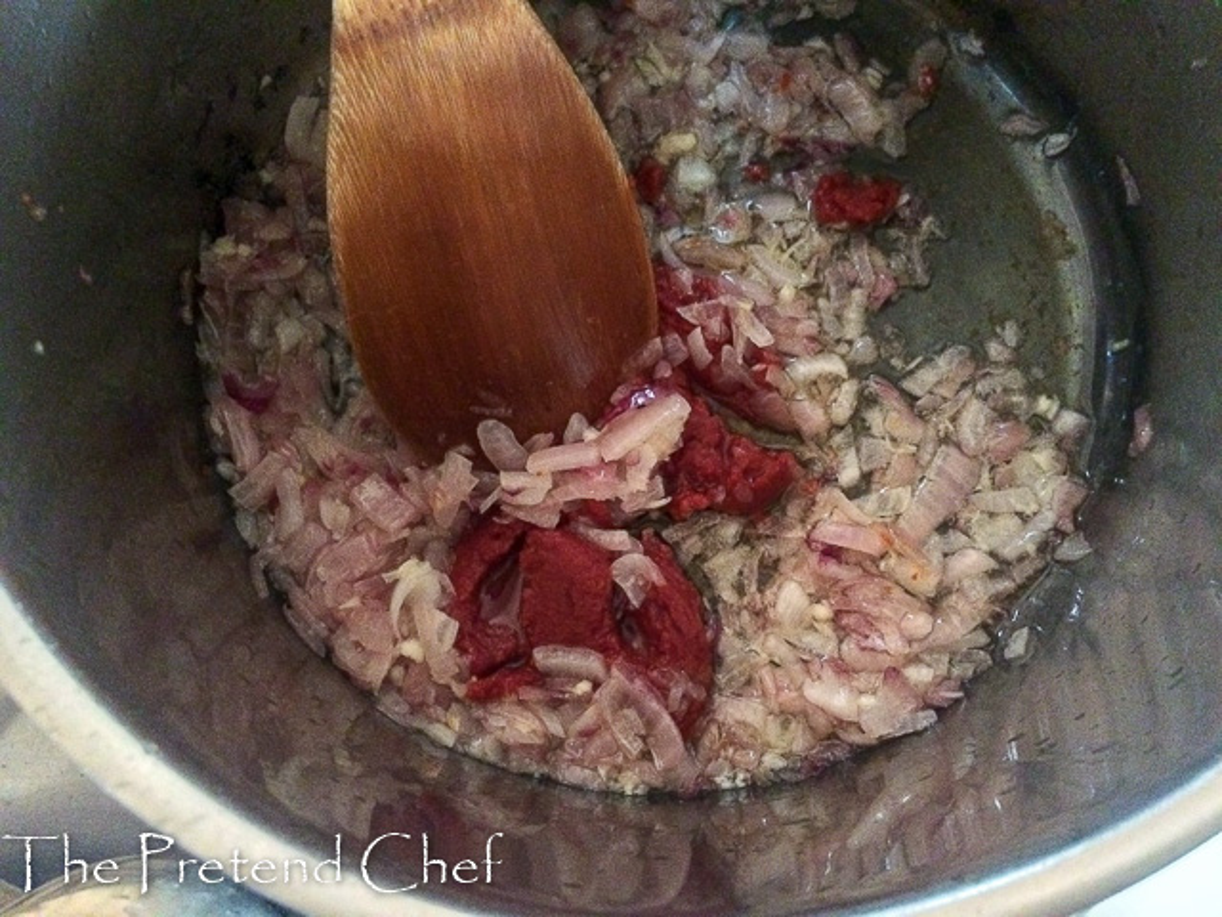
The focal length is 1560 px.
How long is the red tomato paste near (x=854, y=199), in millimeters?

18

How far should the jaws open to grab the chopped onion near (x=938, y=493), in millimeters?

10

The dollop of tomato paste near (x=575, y=612) from the chopped onion near (x=938, y=493), distance, in millimeters?

80

Next: overall length of the dollop of tomato paste near (x=575, y=612). Give it in millimeters.

51

Measure the chopped onion near (x=938, y=493) for me, longest side. Give it in millimeters.

21

At what distance from the camera does the dollop of tomato paste near (x=575, y=612) appear, in millimeters?

290

